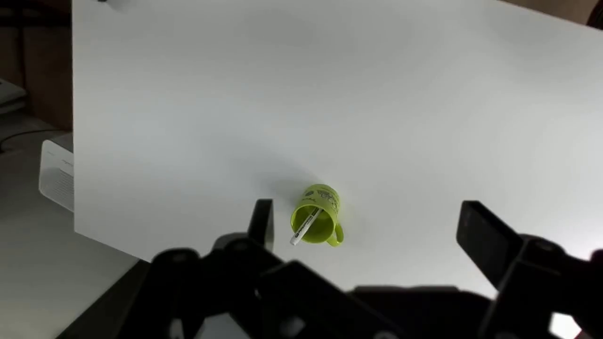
Operator: Report the depth value at the small yellow-green mug. Use inches. Round it. Not visible? Then just say "missing".
Robot: I'd estimate 26 in.
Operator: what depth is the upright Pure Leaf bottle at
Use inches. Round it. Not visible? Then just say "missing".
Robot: missing
Operator: Which sits closer to the camera, pixel (x=59, y=184) or the slim white-barrelled marker, in this frame? Not visible? Then just say "missing".
Robot: The nearer one is the slim white-barrelled marker.
